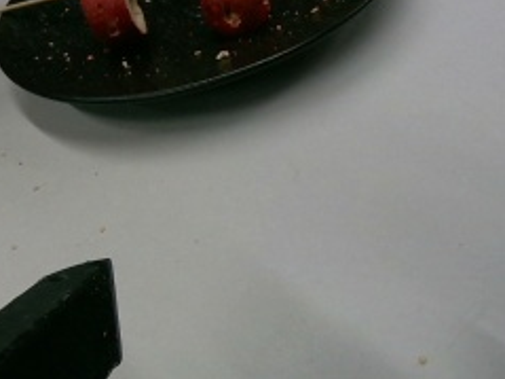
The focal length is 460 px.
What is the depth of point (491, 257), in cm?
13.3
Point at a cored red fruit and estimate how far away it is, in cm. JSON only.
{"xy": [231, 5], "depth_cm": 19.7}
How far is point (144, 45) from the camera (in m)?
0.215
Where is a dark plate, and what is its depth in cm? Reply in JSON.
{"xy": [55, 62], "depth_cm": 21.0}
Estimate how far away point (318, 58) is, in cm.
20.3
